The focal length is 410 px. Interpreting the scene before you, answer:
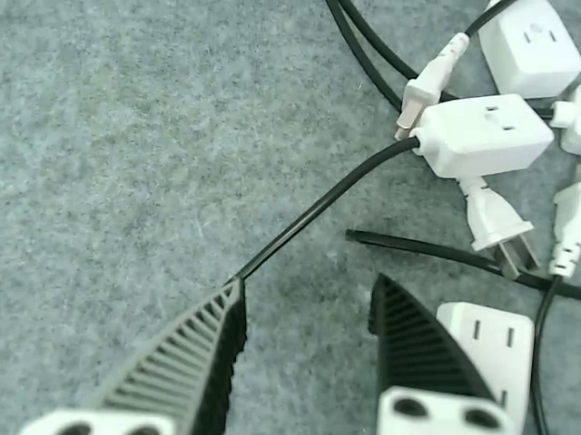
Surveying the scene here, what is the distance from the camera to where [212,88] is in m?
0.198

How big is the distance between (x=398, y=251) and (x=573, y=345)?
0.263 feet

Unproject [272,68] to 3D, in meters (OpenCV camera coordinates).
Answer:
(-0.008, -0.074, 0.202)

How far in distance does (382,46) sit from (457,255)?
106 mm

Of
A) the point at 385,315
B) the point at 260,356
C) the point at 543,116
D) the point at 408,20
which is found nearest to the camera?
the point at 385,315

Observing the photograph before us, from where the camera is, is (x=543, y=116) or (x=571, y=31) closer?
(x=543, y=116)

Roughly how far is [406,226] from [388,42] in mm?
96

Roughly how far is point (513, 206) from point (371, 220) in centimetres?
6.5

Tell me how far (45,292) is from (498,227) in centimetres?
18.7

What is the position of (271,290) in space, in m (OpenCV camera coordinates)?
(-0.007, 0.030, 0.172)

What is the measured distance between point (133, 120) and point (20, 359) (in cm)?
11.1

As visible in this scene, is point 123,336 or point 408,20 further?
point 408,20

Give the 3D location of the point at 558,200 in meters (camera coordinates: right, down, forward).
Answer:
(0.122, -0.008, 0.185)

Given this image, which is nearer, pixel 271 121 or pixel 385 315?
pixel 385 315

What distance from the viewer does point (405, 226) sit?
181 millimetres

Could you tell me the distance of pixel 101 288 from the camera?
0.558 feet

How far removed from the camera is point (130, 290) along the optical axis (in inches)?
6.70

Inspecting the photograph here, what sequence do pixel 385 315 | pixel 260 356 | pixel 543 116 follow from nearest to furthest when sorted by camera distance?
pixel 385 315
pixel 260 356
pixel 543 116

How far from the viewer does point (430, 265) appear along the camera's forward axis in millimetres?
177

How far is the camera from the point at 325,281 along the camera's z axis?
17.3cm

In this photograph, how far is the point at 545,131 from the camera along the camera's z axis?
169mm

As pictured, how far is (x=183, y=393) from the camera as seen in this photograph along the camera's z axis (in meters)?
0.080

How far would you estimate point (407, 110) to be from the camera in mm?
173
